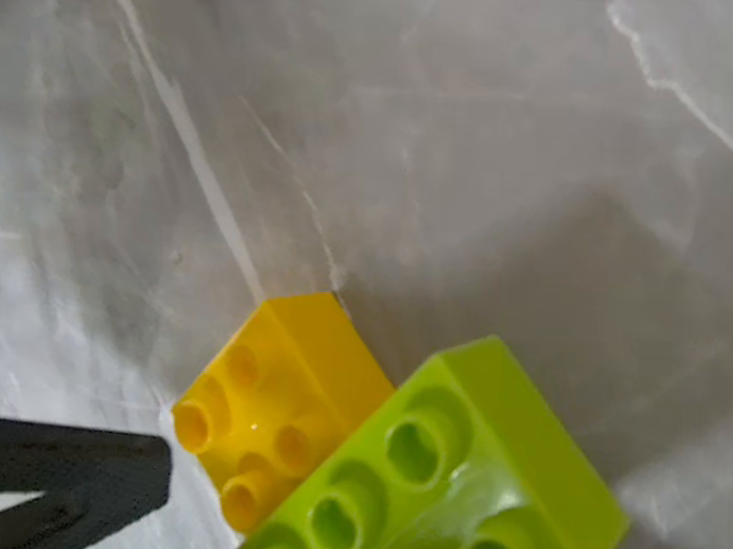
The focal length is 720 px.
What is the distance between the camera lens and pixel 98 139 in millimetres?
183

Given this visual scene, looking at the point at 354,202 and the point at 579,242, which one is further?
the point at 354,202

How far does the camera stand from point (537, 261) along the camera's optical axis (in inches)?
4.79

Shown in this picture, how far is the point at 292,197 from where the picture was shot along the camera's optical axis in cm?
15.1

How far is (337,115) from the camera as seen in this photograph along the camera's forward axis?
14.4 cm

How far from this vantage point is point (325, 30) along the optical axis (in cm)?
14.5

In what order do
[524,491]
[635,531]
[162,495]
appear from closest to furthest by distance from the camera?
[524,491] → [635,531] → [162,495]

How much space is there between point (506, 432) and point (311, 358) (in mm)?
47

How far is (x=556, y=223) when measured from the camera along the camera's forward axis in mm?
119

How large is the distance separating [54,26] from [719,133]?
0.156 meters

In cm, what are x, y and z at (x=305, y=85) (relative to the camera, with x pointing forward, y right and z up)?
(14.8, -1.1, 3.5)

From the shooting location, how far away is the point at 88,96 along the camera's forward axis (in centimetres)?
18.4

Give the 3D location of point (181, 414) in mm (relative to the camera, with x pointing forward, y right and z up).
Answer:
(139, -32, -24)

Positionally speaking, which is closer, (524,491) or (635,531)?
(524,491)

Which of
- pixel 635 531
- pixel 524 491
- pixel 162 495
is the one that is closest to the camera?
pixel 524 491

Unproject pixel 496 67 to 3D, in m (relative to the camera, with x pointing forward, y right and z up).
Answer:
(0.124, 0.023, 0.034)

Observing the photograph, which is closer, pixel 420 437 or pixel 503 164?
pixel 420 437

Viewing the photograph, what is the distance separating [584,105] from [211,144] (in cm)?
8.2

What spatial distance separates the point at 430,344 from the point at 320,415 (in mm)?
24

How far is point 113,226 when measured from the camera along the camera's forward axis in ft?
0.595

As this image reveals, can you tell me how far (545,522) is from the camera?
0.271ft

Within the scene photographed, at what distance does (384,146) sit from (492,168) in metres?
0.023

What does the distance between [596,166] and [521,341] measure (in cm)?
3.1
